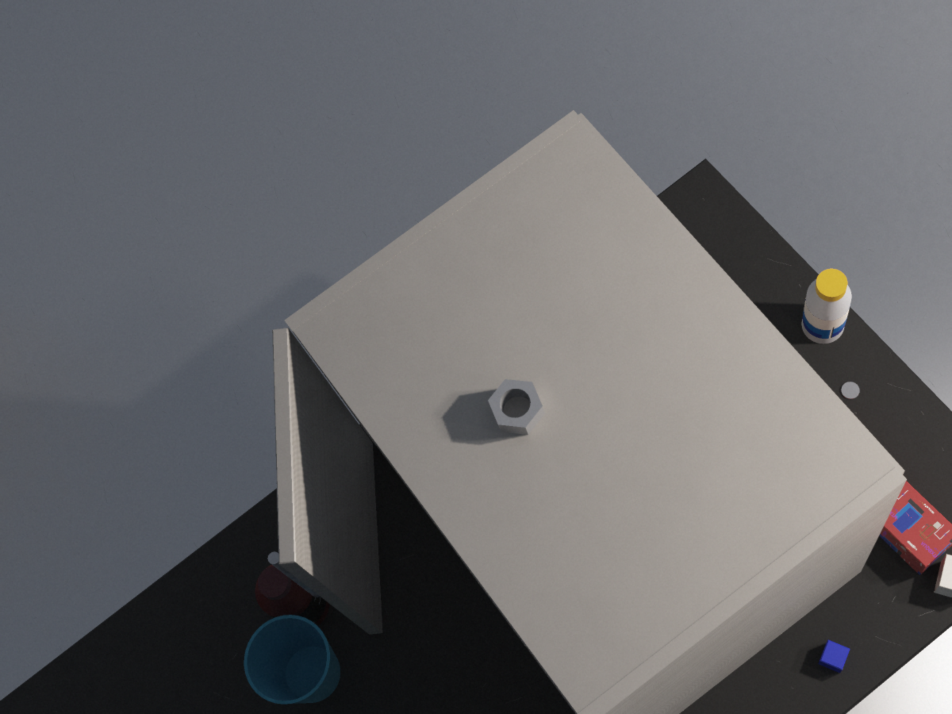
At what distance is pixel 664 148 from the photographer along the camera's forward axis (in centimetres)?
240.6

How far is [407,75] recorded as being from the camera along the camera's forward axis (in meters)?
2.521

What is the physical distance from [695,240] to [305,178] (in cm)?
135.5

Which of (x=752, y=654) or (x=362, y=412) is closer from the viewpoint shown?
(x=362, y=412)

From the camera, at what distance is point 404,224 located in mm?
2427

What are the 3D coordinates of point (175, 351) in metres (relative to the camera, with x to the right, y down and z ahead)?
(-0.489, -0.008, 2.407)

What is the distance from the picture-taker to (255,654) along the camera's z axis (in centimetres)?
143.6

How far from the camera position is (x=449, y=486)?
3.887 feet

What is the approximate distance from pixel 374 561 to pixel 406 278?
0.379m

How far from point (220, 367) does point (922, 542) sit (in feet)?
4.233

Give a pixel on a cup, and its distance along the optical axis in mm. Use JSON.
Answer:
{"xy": [291, 662], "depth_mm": 1506}

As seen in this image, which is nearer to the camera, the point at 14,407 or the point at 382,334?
the point at 382,334

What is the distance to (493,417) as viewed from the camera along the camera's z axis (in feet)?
3.934

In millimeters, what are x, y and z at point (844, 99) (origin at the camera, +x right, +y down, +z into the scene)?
(596, -416, 2390)

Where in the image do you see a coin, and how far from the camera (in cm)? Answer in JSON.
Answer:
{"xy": [850, 390], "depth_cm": 152.1}

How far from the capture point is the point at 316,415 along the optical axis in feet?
4.340

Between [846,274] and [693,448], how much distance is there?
1.208 m

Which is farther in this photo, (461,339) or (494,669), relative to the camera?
(494,669)

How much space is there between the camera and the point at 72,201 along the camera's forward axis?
2.531 meters
